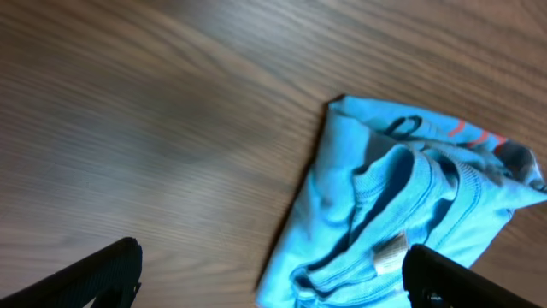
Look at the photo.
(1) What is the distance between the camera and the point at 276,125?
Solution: about 19.9 cm
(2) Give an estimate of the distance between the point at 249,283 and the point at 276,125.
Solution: about 16.5 cm
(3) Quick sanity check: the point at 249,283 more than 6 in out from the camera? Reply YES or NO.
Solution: YES
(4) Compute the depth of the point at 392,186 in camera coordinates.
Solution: about 19.9 cm
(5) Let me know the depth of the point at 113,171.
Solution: about 18.6 cm
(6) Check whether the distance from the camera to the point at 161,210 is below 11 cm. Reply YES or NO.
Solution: NO
